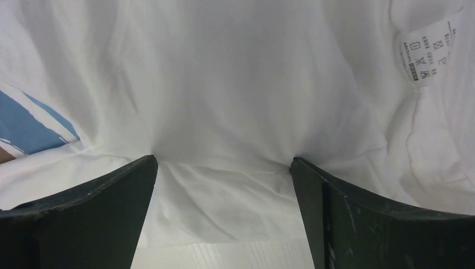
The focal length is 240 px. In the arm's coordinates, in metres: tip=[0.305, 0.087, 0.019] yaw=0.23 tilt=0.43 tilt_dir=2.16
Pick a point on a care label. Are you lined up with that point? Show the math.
Care label: pixel (428, 47)
Spot straight below the gripper: (225, 161)
Error right in the picture ≈ 0.095 m
Error up in the picture ≈ 0.069 m
Picture right, in the arm's axes = (cos(yaw), sin(yaw)) = (cos(0.23), sin(0.23)) = (0.974, 0.228)
Picture up, in the arm's axes = (-sin(yaw), cos(yaw)) = (-0.228, 0.974)
Move = error right · picture right + error up · picture up = 0.095 · (0.974, 0.228) + 0.069 · (-0.228, 0.974) = (0.077, 0.089) m
Goal = tip + move = (0.305, 0.087) + (0.077, 0.089) = (0.382, 0.176) m
Distance to move = √(0.077² + 0.089²) = 0.118 m
Lined up (within 0.02 m)? 0.118 ≥ 0.02, so no
